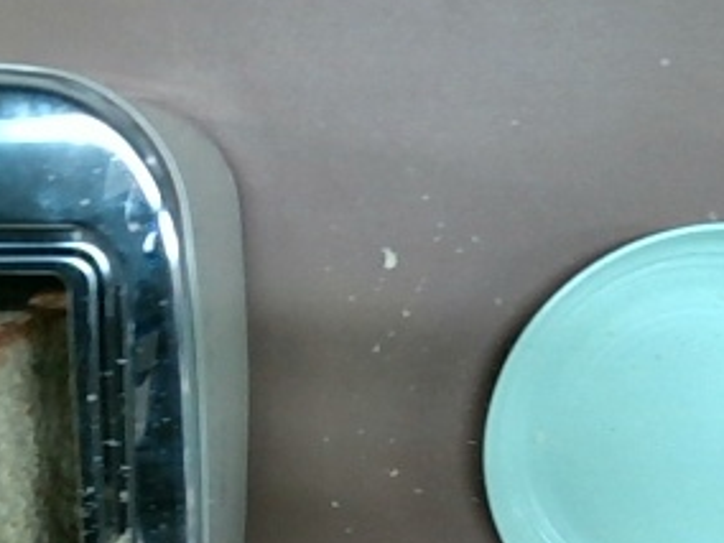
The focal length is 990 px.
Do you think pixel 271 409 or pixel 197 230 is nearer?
pixel 197 230

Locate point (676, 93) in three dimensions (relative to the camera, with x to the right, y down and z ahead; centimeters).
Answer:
(13.4, -7.5, 44.9)

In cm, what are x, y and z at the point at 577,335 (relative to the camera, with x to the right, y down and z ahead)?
(9.4, 2.9, 44.7)

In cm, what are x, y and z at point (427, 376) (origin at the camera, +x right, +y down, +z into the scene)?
(2.9, 4.9, 45.7)

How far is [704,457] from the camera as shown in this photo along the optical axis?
18.08 inches

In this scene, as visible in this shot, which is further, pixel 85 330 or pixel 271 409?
pixel 271 409

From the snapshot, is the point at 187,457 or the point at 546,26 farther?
the point at 546,26

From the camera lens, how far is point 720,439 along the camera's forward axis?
458 millimetres

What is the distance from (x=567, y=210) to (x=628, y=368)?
76mm

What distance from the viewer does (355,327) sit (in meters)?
0.453

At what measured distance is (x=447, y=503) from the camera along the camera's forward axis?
0.463 meters

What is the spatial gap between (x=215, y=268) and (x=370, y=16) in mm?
162

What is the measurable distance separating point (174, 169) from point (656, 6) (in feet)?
0.841

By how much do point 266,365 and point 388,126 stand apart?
120 mm

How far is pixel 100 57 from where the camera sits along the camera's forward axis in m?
0.437

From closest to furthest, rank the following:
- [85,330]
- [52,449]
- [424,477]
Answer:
1. [85,330]
2. [52,449]
3. [424,477]

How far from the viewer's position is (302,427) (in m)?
0.457

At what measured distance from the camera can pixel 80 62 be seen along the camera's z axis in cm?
43.7

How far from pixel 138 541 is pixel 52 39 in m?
0.251

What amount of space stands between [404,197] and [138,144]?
0.646 feet

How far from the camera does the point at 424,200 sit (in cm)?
44.9

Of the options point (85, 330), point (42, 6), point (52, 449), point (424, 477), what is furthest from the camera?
point (424, 477)

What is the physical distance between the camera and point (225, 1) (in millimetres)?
437
